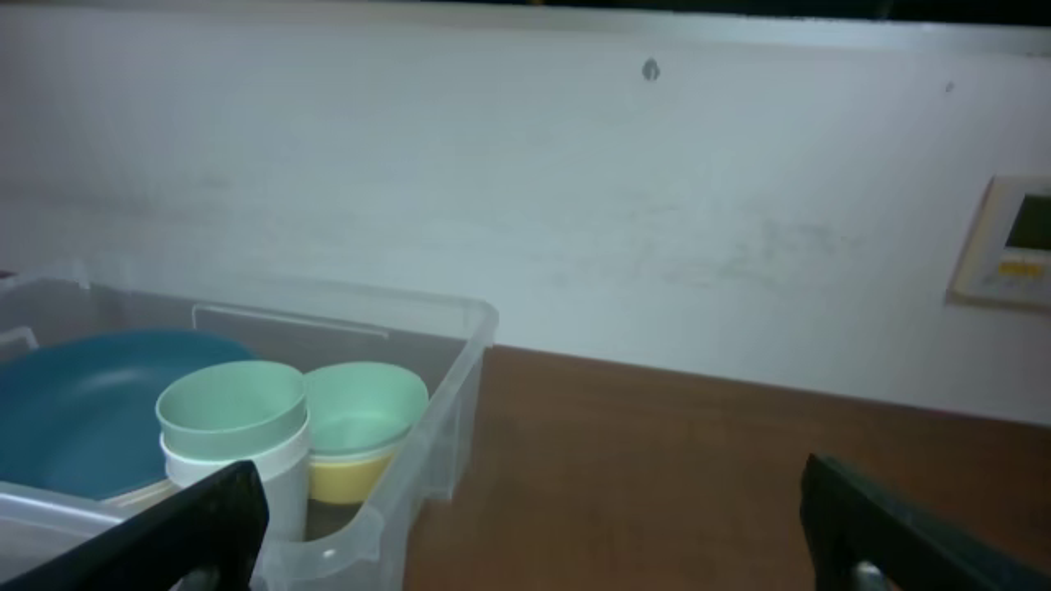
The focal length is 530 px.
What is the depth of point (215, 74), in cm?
63.7
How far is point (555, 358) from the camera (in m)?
0.647
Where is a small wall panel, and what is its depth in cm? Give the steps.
Pixel: (1015, 238)
Endpoints: (1000, 304), (1006, 176)
Size in pixels = sqrt((1006 - 1000)^2 + (304 - 176)^2) = 128 px
Physical size ≈ 13.1 cm
Depth = focal length * physical size / size in pixels = 530 * 13.1 / 128 = 54.2 cm
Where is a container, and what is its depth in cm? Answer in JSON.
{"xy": [468, 355], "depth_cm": 36.1}
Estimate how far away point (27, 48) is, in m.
0.673
